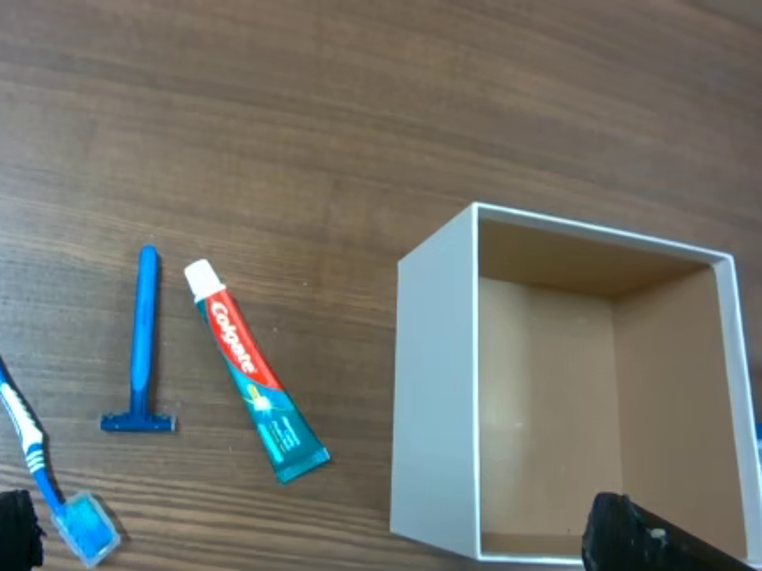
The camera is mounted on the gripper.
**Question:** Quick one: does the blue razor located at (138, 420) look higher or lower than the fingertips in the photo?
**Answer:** higher

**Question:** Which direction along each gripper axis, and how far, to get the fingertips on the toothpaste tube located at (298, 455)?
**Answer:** 0.8 centimeters to the left, then 15.6 centimeters down, then 20.5 centimeters forward

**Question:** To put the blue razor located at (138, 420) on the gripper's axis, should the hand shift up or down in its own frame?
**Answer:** down

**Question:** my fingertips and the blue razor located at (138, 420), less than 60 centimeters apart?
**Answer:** yes

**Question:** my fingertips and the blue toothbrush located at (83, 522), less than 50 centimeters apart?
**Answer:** yes

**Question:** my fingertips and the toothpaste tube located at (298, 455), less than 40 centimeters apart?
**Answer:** yes

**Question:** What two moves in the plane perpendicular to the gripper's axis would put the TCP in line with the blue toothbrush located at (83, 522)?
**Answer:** 12.4 centimeters to the left, then 16.3 centimeters down

